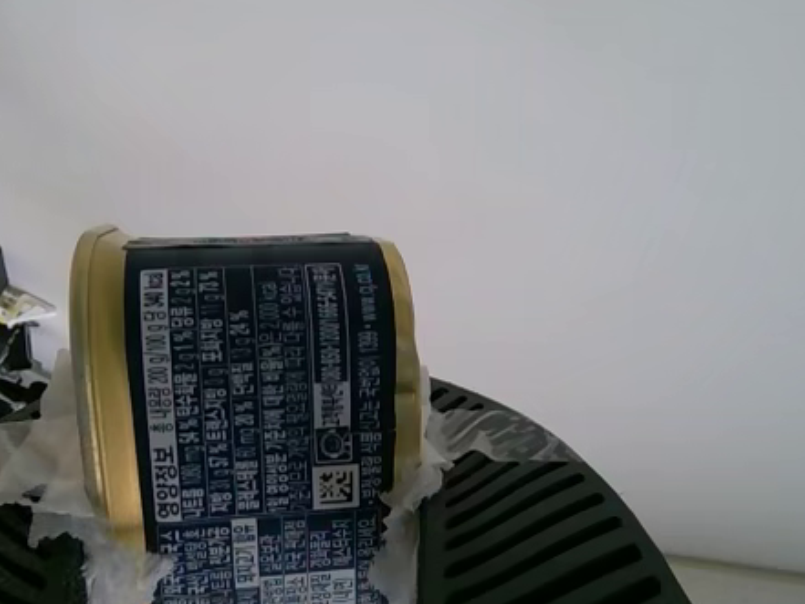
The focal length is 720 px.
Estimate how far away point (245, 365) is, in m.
0.096
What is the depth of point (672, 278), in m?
0.689
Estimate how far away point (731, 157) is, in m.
0.571
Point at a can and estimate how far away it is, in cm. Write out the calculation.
Position in the image: (247, 365)
Endpoints: (108, 514), (391, 485)
Size in pixels = √((391 - 108)² + (514 - 485)²) = 284 px
Actual size ≈ 4.0 cm
Depth = focal length · actual size / size in pixels = 720 · 4.0 / 284 = 10.1 cm
